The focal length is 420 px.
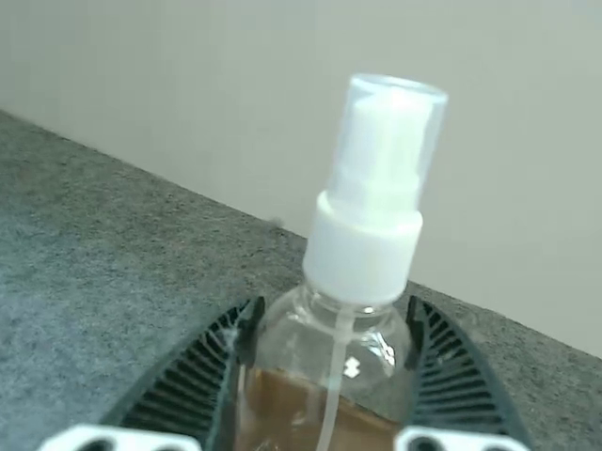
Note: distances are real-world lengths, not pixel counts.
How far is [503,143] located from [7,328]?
10.75 inches

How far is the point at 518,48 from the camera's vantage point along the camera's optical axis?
22.6 centimetres

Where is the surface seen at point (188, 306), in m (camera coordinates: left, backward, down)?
(0.067, -0.232, 0.044)

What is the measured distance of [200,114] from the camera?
334mm

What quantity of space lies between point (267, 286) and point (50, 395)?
123mm

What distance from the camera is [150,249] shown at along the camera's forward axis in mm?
273

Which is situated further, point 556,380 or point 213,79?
point 213,79

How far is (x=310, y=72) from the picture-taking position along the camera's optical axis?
0.926 feet

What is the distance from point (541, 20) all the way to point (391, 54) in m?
0.079

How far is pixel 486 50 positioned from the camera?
23.3 centimetres

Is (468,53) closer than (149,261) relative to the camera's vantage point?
Yes

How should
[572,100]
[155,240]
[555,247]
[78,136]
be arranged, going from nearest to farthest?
1. [572,100]
2. [555,247]
3. [155,240]
4. [78,136]

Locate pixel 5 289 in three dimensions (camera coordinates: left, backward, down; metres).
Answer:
(0.157, -0.217, 0.033)

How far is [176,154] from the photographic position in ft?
1.179

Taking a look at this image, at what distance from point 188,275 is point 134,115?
18.4 centimetres

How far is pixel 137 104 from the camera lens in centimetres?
35.9

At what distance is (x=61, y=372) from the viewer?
18.1 centimetres
